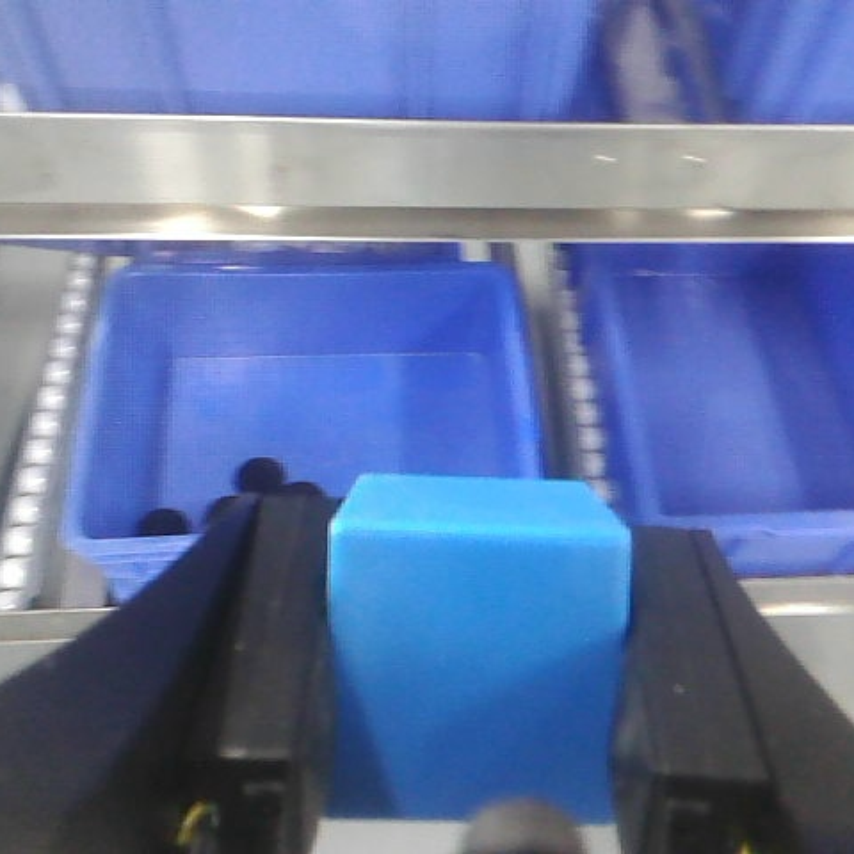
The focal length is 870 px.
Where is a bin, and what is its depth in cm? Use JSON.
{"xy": [315, 401], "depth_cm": 97.7}
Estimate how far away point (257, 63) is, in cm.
48.4
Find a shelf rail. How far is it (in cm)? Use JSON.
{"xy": [479, 171], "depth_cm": 52.9}
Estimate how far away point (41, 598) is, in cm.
100.7
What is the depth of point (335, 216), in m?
0.593
